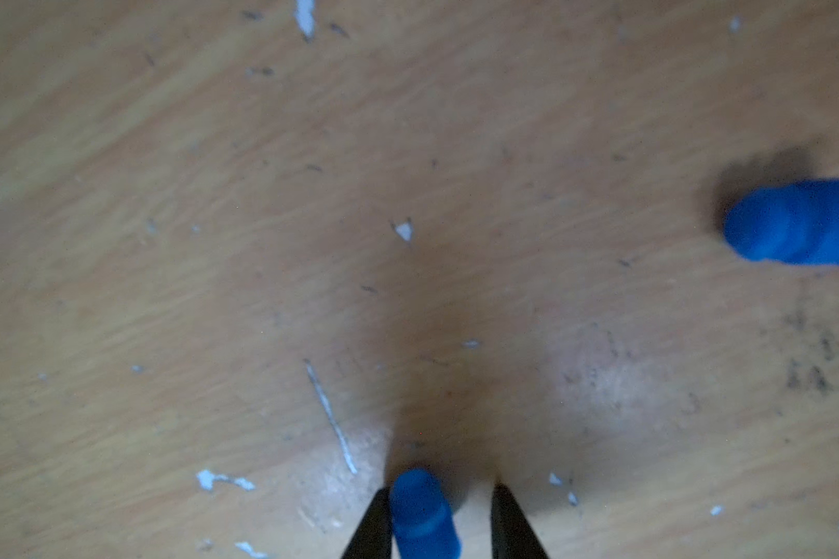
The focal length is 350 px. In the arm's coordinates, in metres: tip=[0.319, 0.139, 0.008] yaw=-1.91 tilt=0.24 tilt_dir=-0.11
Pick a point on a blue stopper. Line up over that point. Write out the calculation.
Blue stopper: at (429, 543)
Where the gripper would land: (435, 507)
Gap right in the image ≈ -0.001 m
Gap up in the image ≈ 0.005 m, after correcting for the viewing angle (in raw pixels, the point is below the landing spot)
Image right, in the arm's axes = (cos(yaw), sin(yaw)) = (cos(-1.91), sin(-1.91)) = (-0.333, -0.943)
Image up, in the arm's axes = (-sin(yaw), cos(yaw)) = (0.943, -0.333)
Move = gap right × image right + gap up × image up = -0.001 × (-0.333, -0.943) + 0.005 × (0.943, -0.333) = (0.005, -0.001) m
New position = tip + move = (0.319, 0.139) + (0.005, -0.001) = (0.324, 0.138) m
Distance to move = √(0.005² + (-0.001)²) = 0.005 m
Lined up to begin with (within 0.02 m)? 0.005 < 0.02, so yes
